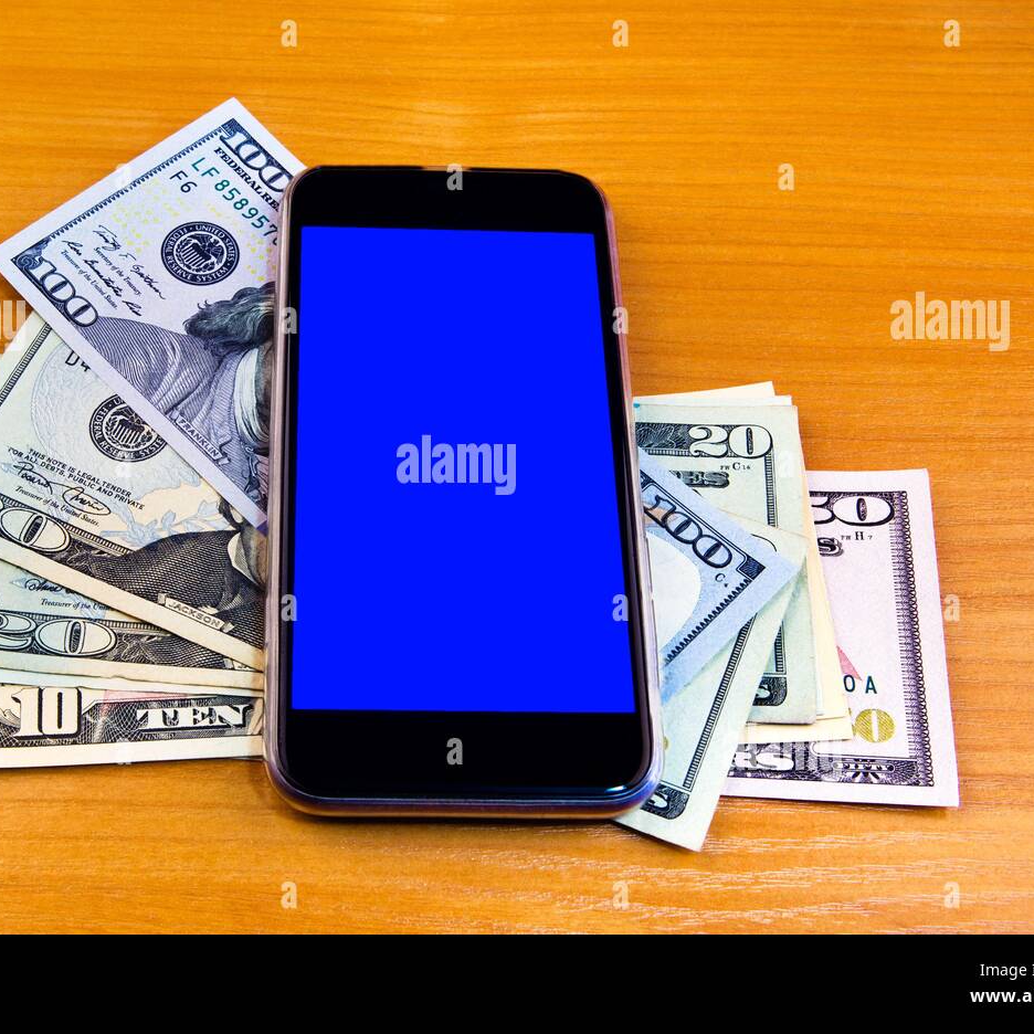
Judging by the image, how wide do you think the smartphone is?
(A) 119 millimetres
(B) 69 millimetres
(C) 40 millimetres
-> B
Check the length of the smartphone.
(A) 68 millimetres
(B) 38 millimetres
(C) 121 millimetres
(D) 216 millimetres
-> C
